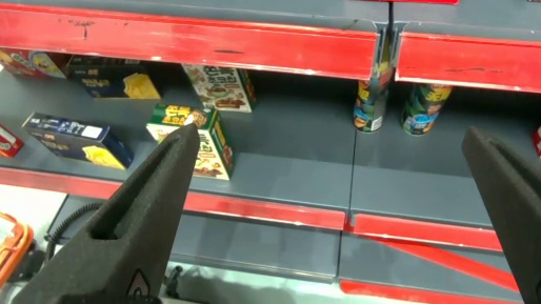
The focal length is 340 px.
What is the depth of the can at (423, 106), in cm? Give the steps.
Real size ≈ 6.1 cm
Opposite edges: (408, 99), (438, 114)
Size in pixels = √((438 − 408)² + (114 − 99)²) = 34 px
Distance from the camera = focal length × real size ÷ size in pixels = 340 × 6.1 ÷ 34 = 61.0 cm
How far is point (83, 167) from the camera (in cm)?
65.7
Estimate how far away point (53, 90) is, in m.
0.745
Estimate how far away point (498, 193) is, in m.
0.105
